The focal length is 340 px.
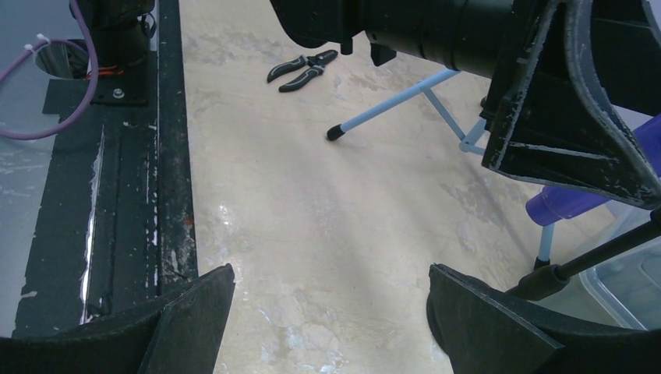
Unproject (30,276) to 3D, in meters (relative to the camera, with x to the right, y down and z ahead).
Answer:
(-0.289, 0.080, 0.315)

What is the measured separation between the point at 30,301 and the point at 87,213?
0.097m

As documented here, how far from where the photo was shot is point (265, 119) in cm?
52.1

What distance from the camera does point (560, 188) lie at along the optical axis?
0.830 feet

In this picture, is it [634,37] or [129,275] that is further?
[129,275]

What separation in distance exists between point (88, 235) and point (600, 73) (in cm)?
47.3

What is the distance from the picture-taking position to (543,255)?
46.7 centimetres

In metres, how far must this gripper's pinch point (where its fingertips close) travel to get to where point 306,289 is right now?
0.253

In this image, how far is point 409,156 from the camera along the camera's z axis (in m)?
0.558

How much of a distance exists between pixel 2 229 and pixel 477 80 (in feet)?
2.724

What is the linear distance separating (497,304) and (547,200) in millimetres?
211

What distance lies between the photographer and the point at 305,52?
2.136 feet

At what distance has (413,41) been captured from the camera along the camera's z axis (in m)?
0.230

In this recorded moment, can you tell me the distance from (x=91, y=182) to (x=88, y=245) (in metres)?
0.081

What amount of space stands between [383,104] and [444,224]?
194 millimetres

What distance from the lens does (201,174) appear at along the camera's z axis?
437mm

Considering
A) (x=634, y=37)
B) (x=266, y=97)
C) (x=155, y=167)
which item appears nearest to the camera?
(x=634, y=37)

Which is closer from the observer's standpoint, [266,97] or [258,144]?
[258,144]

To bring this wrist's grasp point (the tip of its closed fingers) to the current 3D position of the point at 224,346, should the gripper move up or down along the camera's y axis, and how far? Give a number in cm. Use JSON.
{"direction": "down", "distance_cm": 11.7}

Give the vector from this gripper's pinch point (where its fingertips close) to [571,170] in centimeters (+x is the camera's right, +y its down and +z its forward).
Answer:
(13.0, -4.7, 3.6)

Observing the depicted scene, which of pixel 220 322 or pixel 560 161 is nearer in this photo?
pixel 220 322

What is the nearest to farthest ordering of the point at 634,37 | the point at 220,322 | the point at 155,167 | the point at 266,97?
the point at 220,322
the point at 634,37
the point at 155,167
the point at 266,97

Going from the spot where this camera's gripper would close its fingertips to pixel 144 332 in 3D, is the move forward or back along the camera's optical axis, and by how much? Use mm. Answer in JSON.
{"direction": "back", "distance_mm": 70}

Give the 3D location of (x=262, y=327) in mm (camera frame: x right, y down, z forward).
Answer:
(-77, 142, 351)

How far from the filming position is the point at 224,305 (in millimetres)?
132

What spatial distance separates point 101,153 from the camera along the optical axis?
409mm

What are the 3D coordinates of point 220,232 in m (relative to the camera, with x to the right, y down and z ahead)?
(-0.137, 0.049, 0.398)
